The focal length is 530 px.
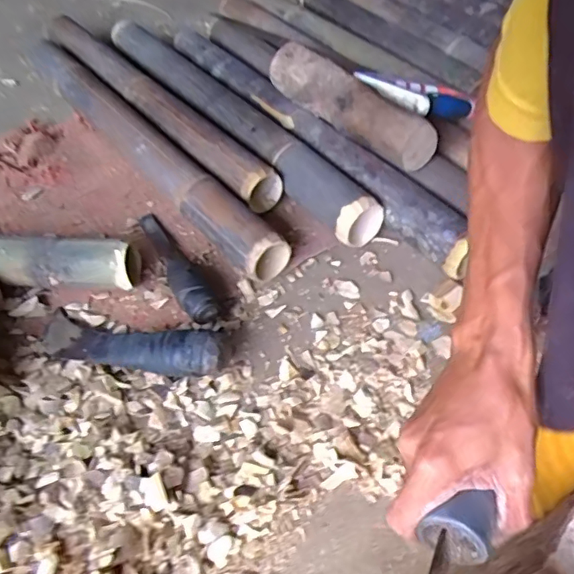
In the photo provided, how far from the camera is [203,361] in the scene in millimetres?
486

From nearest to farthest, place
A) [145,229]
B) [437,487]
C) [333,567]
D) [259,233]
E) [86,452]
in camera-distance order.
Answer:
[437,487] → [333,567] → [86,452] → [259,233] → [145,229]

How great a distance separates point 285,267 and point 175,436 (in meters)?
0.220

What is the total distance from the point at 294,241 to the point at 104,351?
24.4 cm

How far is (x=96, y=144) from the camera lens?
77.6cm

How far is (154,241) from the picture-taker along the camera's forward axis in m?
0.627

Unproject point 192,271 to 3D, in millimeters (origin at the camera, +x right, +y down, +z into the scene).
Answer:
(-99, -16, 556)

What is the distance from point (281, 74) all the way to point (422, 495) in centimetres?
57.3

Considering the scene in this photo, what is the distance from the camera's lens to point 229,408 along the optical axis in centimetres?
49.5

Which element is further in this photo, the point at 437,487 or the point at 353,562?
the point at 353,562

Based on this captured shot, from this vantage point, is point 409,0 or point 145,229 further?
point 409,0

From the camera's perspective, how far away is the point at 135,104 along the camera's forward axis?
795 millimetres

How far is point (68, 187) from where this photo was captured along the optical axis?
2.368ft

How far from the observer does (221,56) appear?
84.5 centimetres

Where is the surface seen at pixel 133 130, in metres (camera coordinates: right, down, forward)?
(-0.209, -0.212, 0.714)

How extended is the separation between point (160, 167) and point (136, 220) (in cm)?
7.2

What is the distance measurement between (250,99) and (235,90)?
0.035 meters

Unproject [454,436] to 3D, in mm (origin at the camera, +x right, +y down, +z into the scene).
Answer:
(95, 84, 298)

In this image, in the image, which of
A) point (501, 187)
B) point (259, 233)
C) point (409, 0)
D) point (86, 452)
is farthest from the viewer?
point (409, 0)

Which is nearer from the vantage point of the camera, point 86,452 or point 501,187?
point 501,187

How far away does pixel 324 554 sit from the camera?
1.354 ft

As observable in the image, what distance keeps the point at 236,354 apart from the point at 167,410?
0.088 meters

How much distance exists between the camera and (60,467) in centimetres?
45.3
